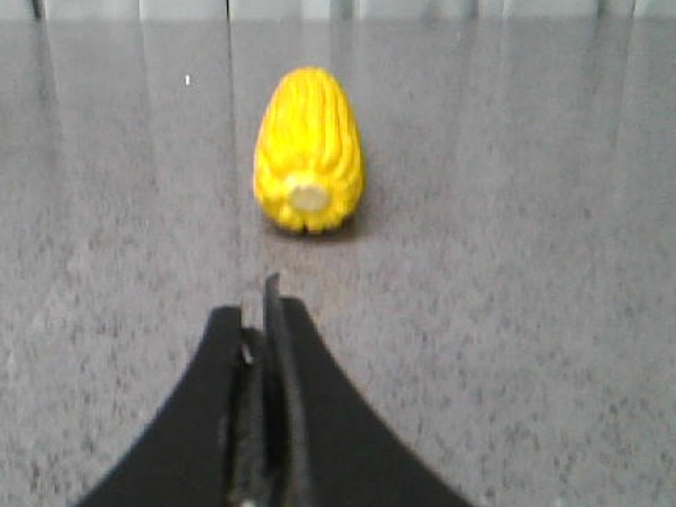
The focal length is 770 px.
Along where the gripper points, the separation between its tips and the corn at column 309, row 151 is 22.3 centimetres.
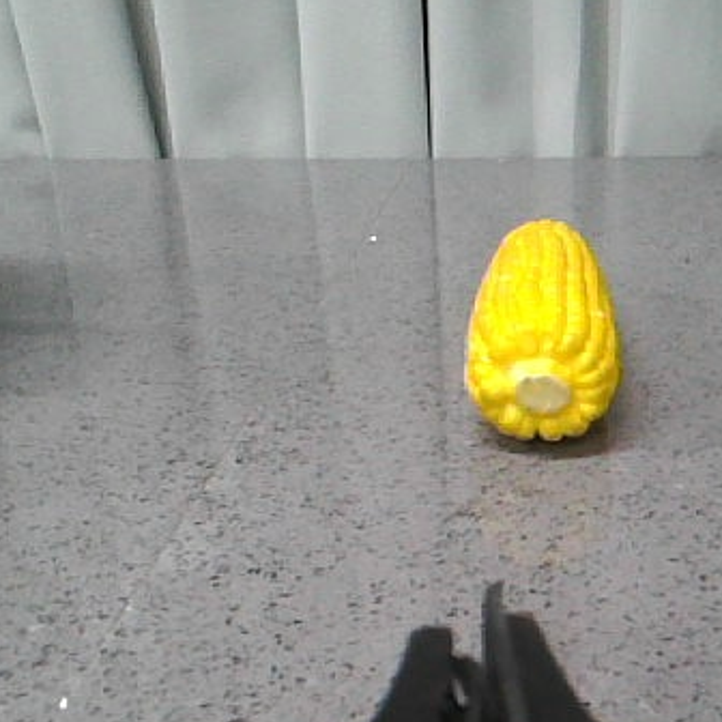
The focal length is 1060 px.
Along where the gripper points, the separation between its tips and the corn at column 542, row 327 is 22.4 centimetres.
